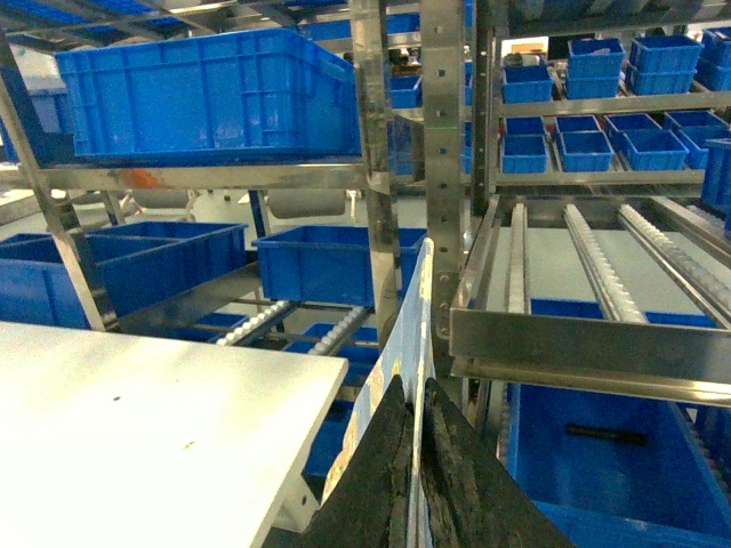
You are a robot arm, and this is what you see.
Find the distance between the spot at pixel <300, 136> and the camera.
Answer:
about 67.1 cm
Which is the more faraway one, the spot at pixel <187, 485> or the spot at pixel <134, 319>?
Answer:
the spot at pixel <134, 319>
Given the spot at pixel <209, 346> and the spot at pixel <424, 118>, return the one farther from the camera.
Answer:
the spot at pixel <209, 346>
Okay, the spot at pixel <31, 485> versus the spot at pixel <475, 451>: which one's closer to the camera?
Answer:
the spot at pixel <475, 451>
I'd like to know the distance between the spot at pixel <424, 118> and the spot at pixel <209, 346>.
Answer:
about 57.3 cm
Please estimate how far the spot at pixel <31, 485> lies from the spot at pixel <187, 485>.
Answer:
about 22.0 cm
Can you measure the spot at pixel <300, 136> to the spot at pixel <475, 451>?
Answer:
about 65.7 cm
